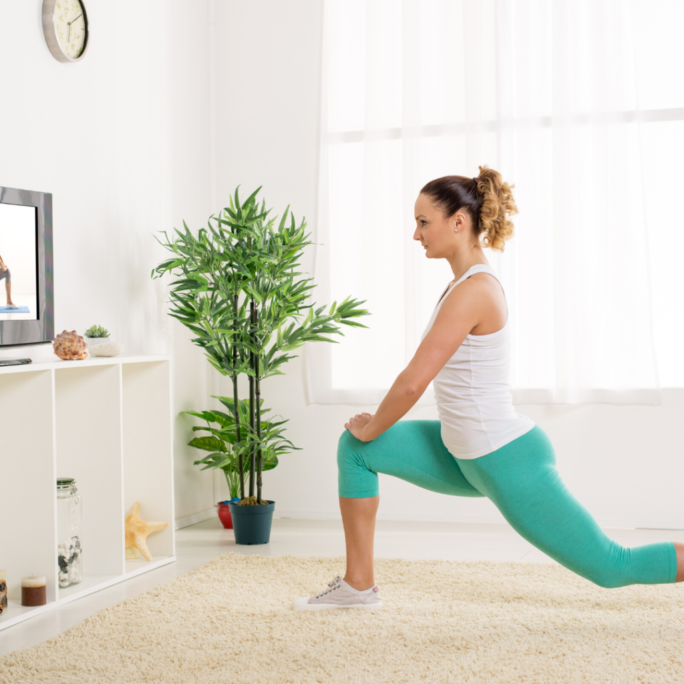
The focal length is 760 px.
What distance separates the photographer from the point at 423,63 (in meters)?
3.61

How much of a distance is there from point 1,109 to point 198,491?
6.46ft

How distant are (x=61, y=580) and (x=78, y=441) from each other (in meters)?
0.45

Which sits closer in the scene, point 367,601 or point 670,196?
point 367,601

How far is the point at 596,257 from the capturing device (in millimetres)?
3398

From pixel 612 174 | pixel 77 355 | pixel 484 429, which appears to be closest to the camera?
pixel 484 429

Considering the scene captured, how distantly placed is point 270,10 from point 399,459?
2732mm

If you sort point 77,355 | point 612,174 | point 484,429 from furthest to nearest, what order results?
point 612,174 → point 77,355 → point 484,429

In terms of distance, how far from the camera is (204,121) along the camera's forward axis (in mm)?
3881

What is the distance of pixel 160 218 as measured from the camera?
342cm

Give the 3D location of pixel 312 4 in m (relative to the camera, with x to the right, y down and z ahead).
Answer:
(-0.15, -1.68, 3.79)

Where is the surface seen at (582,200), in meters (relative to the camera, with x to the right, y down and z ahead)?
(1.09, -0.64, 3.42)

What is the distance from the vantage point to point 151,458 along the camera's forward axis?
283 centimetres

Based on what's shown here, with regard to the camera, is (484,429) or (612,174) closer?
(484,429)

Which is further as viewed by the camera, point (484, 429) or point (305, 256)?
point (305, 256)

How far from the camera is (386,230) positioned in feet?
11.9

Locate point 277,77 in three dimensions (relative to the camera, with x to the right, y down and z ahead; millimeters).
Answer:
(-326, -1341, 3846)

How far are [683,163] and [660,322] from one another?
0.72 m

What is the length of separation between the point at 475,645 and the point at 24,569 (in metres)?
1.32

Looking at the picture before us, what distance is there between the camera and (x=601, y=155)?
11.2 feet

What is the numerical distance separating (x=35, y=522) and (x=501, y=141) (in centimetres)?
254

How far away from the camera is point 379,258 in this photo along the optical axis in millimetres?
3637

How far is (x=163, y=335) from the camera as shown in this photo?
3.44m
